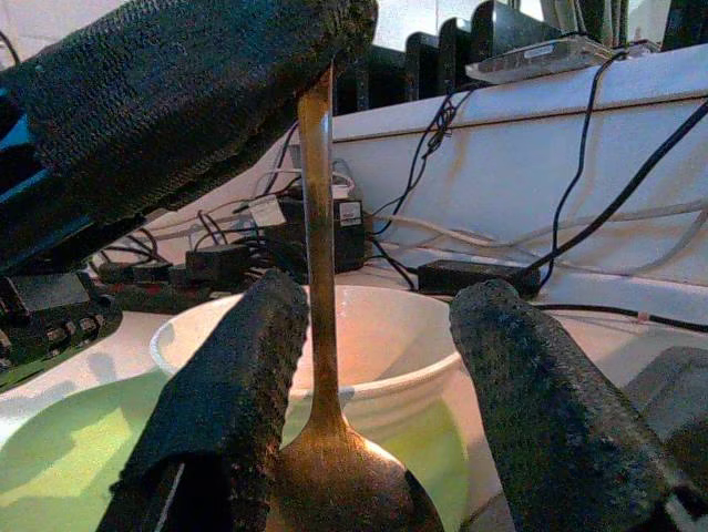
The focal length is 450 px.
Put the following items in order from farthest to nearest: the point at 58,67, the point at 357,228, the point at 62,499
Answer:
the point at 357,228
the point at 62,499
the point at 58,67

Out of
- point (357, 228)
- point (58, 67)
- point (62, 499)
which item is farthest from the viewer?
point (357, 228)

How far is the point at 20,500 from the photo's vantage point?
202mm

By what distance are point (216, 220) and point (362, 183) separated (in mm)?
259

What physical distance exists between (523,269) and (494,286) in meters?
0.378

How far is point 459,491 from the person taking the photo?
19.5cm

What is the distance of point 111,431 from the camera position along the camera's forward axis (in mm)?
257

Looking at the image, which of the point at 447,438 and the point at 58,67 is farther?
the point at 447,438

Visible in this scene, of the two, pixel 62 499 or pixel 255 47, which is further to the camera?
pixel 62 499

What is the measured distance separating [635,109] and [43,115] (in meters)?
0.464

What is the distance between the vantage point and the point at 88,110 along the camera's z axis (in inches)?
2.58

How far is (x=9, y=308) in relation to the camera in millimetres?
79

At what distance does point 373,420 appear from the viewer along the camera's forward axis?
0.175 meters

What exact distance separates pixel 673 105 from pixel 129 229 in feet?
1.467

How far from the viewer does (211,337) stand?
75 millimetres

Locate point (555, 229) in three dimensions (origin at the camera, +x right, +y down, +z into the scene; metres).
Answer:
(0.204, -0.036, 0.447)

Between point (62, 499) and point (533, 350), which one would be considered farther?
point (62, 499)

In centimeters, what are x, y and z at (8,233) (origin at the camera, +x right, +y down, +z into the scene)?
(-5.9, -0.6, 7.4)

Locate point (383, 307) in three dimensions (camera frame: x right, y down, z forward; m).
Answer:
(0.019, 0.028, 0.296)

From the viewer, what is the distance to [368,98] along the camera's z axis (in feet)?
2.392

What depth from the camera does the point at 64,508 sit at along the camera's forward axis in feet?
0.664

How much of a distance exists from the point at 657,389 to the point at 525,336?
0.290m

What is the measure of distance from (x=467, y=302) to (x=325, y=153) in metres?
0.046
